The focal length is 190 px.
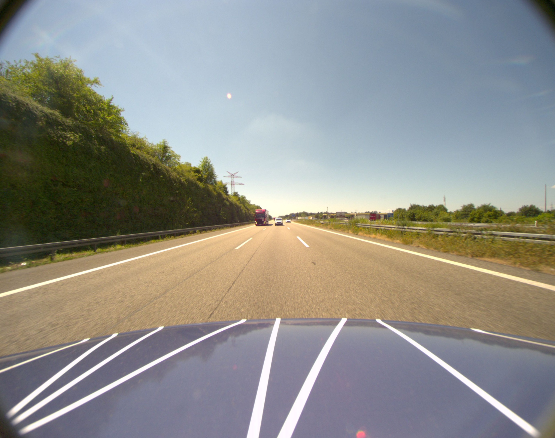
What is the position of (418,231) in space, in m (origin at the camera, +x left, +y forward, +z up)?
(-8.04, 11.21, -0.59)

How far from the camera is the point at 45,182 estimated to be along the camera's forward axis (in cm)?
1095

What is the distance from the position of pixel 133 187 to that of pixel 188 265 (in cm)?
1514

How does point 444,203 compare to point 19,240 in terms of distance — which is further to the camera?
point 444,203

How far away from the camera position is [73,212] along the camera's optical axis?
39.6ft

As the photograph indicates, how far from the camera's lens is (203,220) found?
1267 inches

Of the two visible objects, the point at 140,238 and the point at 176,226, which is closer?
the point at 140,238

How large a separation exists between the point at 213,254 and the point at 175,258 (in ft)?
5.42

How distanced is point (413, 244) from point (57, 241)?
1848 centimetres

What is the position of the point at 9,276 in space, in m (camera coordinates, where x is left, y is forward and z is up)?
(8.85, 6.41, -1.83)

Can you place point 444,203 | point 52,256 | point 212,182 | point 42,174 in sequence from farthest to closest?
1. point 444,203
2. point 212,182
3. point 42,174
4. point 52,256

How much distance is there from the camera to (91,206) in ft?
44.8

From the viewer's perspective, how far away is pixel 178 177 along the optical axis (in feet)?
87.5

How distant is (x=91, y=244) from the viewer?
9.94m

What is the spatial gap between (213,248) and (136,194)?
1205 centimetres

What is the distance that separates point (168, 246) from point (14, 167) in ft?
26.6

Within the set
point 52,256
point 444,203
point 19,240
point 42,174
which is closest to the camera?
point 52,256

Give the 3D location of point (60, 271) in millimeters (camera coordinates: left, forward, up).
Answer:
(7752, 6931, -1795)

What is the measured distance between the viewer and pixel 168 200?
23064 millimetres

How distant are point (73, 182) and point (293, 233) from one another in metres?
17.1

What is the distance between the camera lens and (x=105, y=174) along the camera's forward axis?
1497 cm

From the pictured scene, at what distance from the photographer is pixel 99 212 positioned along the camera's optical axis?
1389cm

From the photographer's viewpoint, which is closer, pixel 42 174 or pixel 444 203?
pixel 42 174
